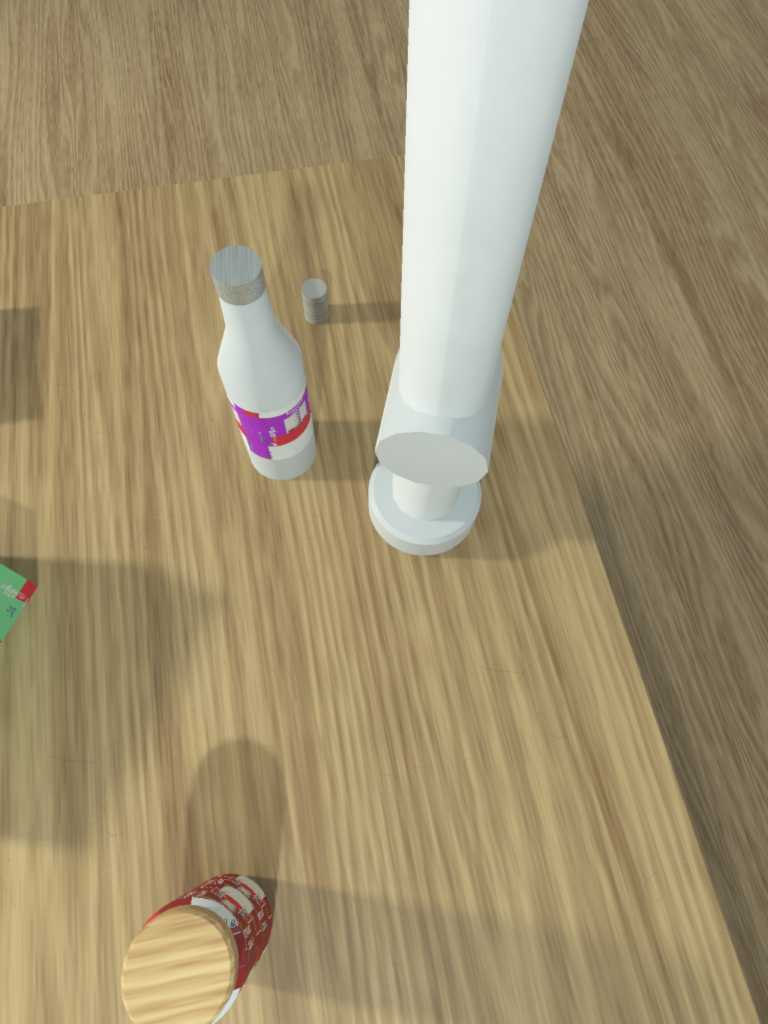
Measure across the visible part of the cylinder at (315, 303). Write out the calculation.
Real size ~ 4.3 cm
Edges: (313, 278), (317, 324)
Size in pixels = sqrt((317 - 313)**2 + (324 - 278)**2) = 46 px
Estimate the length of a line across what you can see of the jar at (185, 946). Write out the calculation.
Real size ~ 6.3 cm
Edges: (146, 922), (244, 983)
Size in pixels = sqrt((244 - 146)**2 + (983 - 922)**2) = 115 px
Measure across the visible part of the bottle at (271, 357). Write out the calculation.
Real size ~ 5.7 cm
Edges: (221, 376), (299, 348)
Size in pixels = sqrt((299 - 221)**2 + (376 - 348)**2) = 83 px
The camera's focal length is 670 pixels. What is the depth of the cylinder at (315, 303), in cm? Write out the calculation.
Depth = focal length * real size / size in pixels = 670 * 4.3 / 46 = 62.6 cm
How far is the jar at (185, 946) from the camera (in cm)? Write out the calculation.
Depth = focal length * real size / size in pixels = 670 * 6.3 / 115 = 36.7 cm
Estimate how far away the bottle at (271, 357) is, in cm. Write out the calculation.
Depth = focal length * real size / size in pixels = 670 * 5.7 / 83 = 46.0 cm
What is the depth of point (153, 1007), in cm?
33.3
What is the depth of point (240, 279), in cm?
38.3
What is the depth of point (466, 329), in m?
0.32
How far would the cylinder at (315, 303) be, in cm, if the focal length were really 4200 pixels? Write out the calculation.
Depth = focal length * real size / size in pixels = 4200 * 4.3 / 46 = 392.6 cm
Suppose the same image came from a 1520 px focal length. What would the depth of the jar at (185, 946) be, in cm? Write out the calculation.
Depth = focal length * real size / size in pixels = 1520 * 6.3 / 115 = 83.3 cm
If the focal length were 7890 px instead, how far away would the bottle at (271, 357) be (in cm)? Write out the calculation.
Depth = focal length * real size / size in pixels = 7890 * 5.7 / 83 = 541.8 cm
